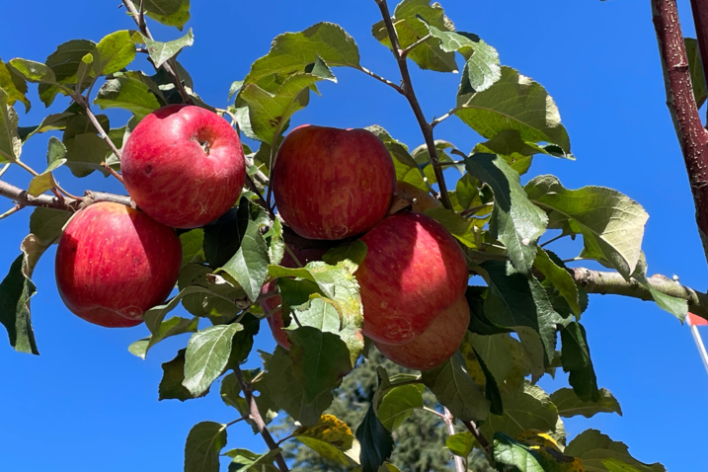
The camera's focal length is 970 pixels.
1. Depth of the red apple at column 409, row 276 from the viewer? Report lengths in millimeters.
562
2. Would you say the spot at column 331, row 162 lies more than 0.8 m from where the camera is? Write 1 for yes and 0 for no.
0
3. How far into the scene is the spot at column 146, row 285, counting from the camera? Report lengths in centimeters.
57.5
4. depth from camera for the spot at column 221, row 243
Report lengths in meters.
0.565
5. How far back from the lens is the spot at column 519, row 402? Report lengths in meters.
0.694
